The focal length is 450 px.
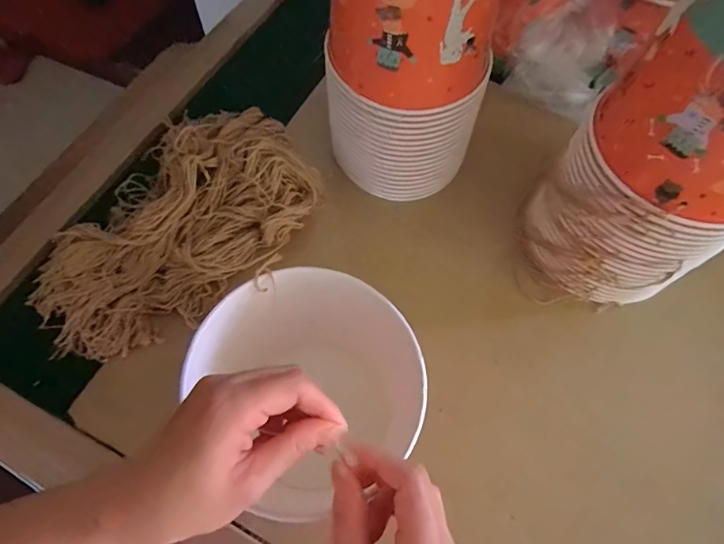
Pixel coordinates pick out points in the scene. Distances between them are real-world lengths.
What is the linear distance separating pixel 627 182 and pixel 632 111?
51 mm

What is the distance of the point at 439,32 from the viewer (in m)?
0.349

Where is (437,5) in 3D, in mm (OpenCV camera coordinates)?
(55, -194, 331)

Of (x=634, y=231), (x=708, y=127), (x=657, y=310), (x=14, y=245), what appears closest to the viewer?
(x=708, y=127)

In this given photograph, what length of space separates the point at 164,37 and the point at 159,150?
62.8 centimetres

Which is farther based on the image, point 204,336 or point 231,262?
point 231,262

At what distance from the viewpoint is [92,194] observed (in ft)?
1.704

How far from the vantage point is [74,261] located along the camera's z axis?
442mm

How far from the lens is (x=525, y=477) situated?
0.505 meters

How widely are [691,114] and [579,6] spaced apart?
1.125ft

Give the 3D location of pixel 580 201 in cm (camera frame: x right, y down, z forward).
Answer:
(19.1, -6.2, 39.7)

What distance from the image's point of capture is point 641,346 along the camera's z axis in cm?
52.9

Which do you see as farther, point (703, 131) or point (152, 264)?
point (152, 264)

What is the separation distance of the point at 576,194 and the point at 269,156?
298mm

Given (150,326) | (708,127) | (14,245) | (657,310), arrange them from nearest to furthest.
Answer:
(708,127) < (150,326) < (14,245) < (657,310)

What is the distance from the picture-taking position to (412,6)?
0.332 metres

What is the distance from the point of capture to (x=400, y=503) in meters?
0.230

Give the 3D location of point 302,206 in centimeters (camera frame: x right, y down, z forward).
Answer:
(-6.4, -6.9, 48.4)

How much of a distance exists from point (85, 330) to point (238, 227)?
0.176 m

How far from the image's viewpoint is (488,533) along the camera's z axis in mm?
486

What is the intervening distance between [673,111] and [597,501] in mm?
375

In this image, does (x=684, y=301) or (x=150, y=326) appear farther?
(x=684, y=301)

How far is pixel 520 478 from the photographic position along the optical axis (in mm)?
506
